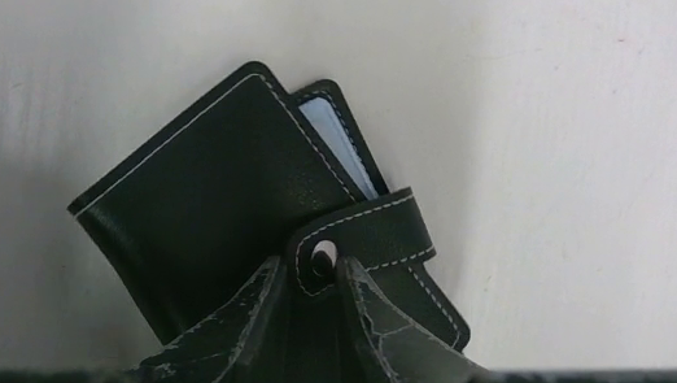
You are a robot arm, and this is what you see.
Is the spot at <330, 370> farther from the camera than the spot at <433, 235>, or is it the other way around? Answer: the spot at <433, 235>
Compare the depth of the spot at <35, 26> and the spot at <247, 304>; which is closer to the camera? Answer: the spot at <247, 304>
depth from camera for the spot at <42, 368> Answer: approximately 5.7 inches
